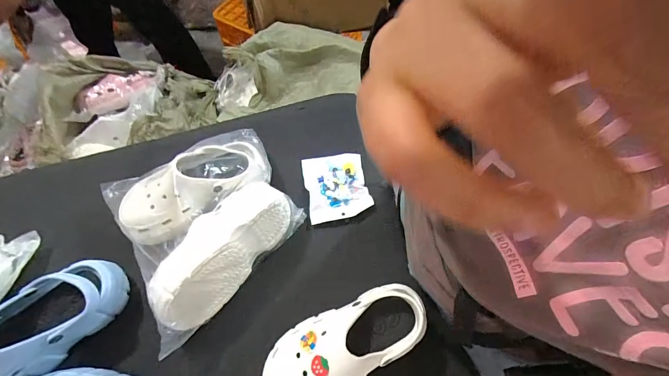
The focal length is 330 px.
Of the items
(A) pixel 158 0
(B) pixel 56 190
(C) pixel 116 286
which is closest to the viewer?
(C) pixel 116 286

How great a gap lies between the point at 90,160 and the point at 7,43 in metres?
0.992

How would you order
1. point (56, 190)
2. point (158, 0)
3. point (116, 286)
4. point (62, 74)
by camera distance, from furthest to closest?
point (158, 0) > point (62, 74) > point (56, 190) > point (116, 286)

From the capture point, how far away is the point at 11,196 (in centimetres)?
55.8

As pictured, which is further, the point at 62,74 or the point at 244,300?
the point at 62,74

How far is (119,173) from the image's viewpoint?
63.0 cm

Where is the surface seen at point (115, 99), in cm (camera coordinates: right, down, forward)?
(-71.6, -29.1, 106.8)

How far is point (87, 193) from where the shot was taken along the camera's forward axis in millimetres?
610

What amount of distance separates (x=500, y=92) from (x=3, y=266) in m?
0.726

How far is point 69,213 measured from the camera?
58.9cm

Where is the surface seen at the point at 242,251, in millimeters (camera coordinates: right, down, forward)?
(-142, 98, 504)

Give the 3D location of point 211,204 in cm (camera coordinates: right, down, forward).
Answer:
(-20.5, 2.8, 54.4)

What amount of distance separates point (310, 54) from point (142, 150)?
58.3 centimetres

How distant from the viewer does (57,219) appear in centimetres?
58.1

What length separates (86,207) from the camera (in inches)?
23.66

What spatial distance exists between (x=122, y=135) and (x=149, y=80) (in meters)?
0.305

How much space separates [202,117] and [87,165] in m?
0.456

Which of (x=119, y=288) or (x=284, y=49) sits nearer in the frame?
(x=119, y=288)

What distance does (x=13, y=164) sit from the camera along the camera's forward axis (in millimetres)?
1283

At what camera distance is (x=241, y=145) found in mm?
589

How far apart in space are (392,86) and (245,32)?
145.8 cm

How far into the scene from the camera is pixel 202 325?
1.639 feet
